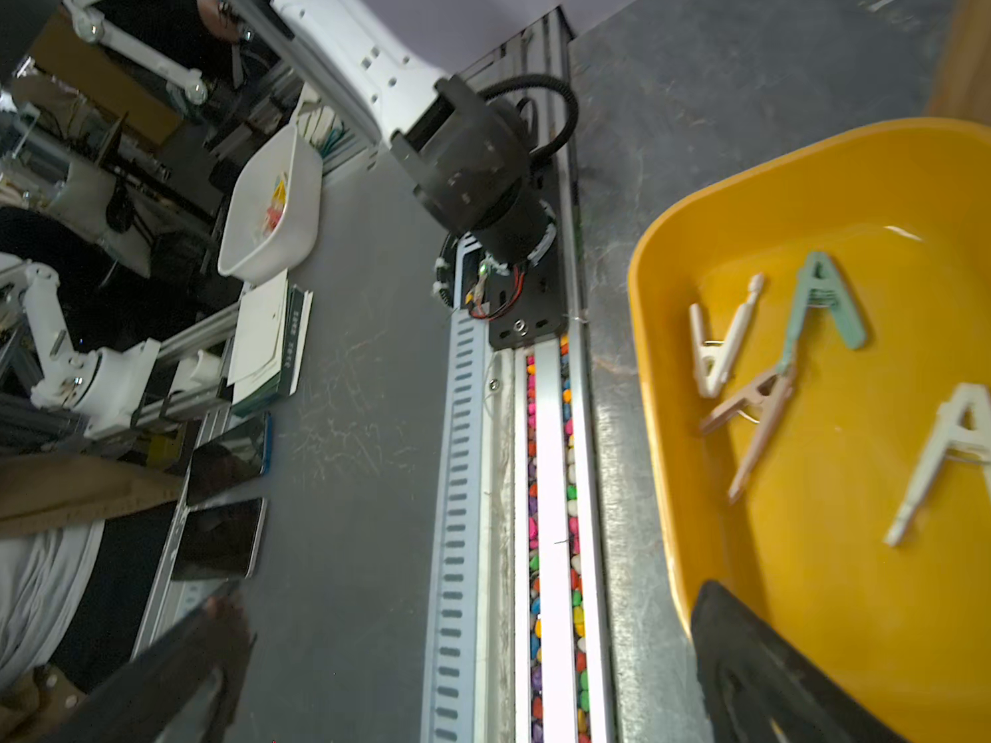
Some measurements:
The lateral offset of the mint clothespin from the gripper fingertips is 198 millimetres right.
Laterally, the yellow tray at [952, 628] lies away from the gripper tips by 200 millimetres right.
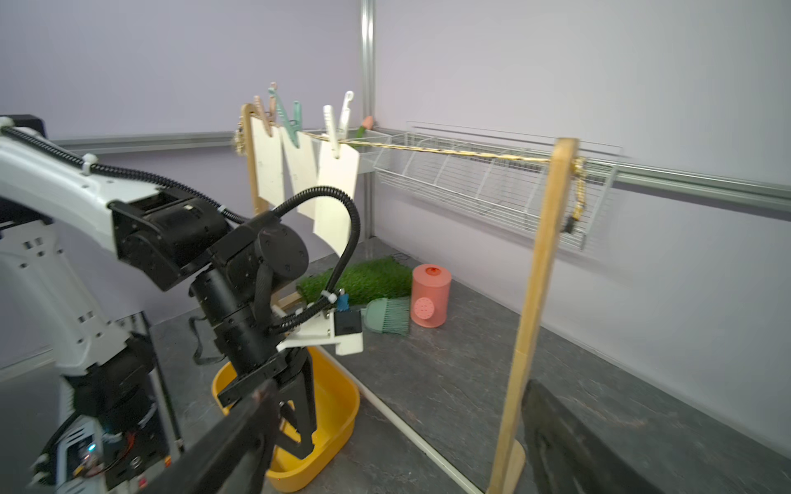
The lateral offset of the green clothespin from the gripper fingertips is 160 millimetres left.
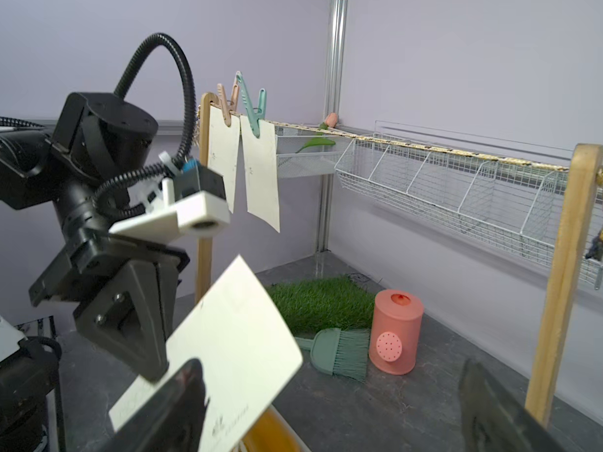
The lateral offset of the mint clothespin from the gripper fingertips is 102 millimetres left.
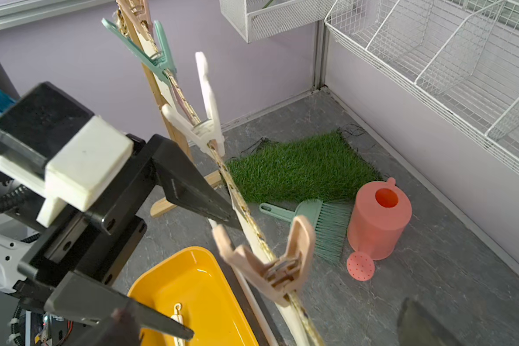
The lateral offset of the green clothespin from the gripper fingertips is 99 millimetres left.
